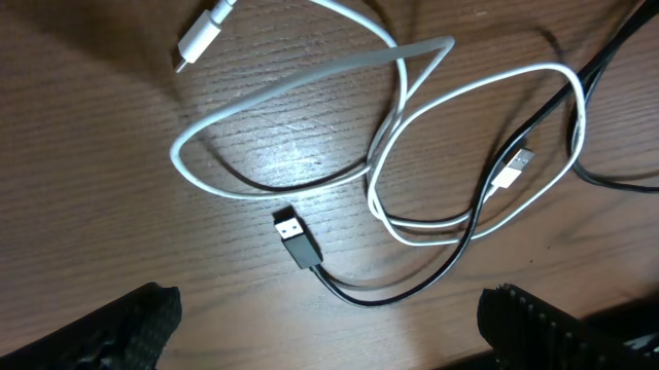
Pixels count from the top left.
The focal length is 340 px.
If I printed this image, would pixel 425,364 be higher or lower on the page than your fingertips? Pixel 425,364 is lower in the image.
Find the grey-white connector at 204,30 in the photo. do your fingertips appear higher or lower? The fingertips are lower in the photo.
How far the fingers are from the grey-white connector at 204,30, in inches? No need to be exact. I'd put it at 4 in.
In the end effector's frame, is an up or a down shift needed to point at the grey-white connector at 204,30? Move the gripper up.
